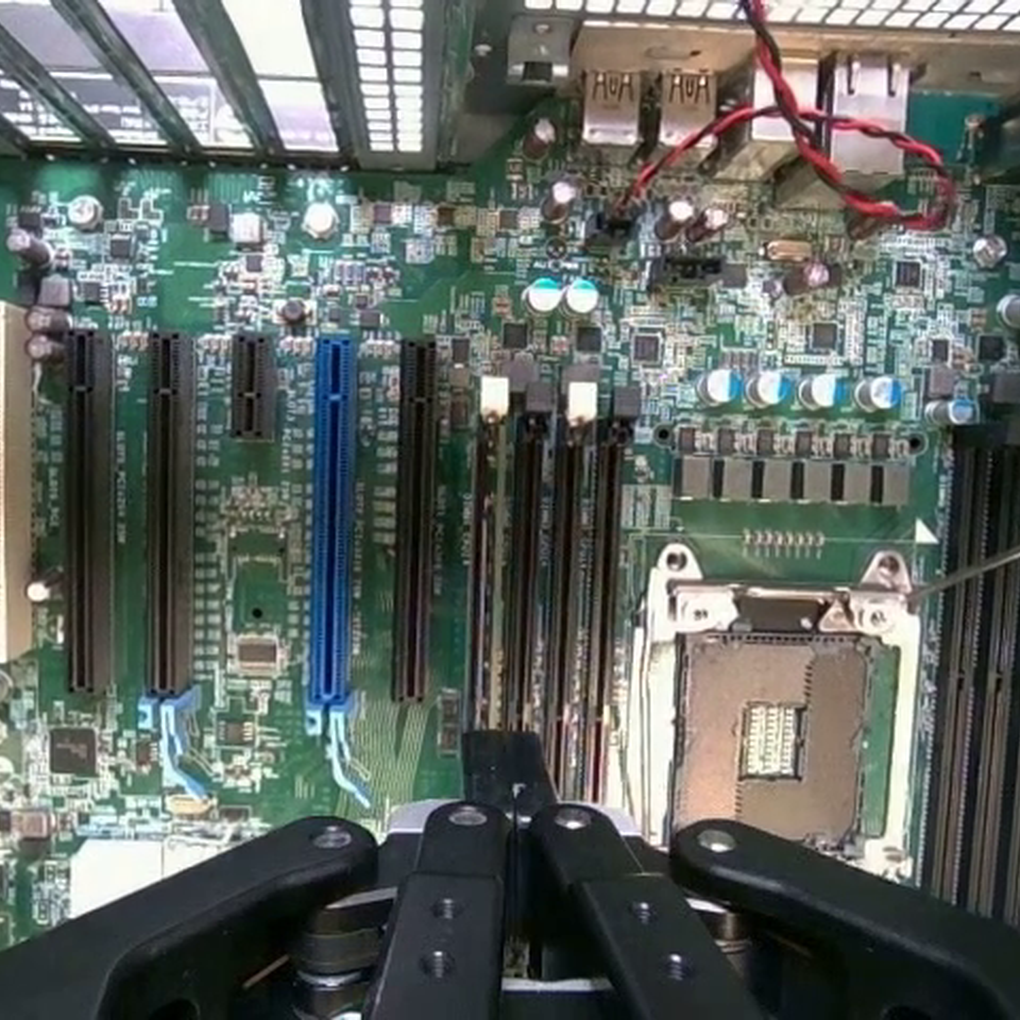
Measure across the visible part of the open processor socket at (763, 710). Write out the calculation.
Real size ≈ 7.9 cm
Edge pixels: (623, 706), (916, 715)
Apparent size = √((916 - 623)² + (715 - 706)²) = 293 px
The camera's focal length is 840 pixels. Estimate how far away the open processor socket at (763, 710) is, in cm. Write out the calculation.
Distance from the camera = focal length · real size / apparent size = 840 · 7.9 / 293 = 22.6 cm
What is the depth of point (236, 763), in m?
0.219
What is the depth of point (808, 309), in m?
0.213
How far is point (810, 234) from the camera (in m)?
0.212
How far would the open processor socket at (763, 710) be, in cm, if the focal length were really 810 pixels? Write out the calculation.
Distance from the camera = focal length · real size / apparent size = 810 · 7.9 / 293 = 21.8 cm
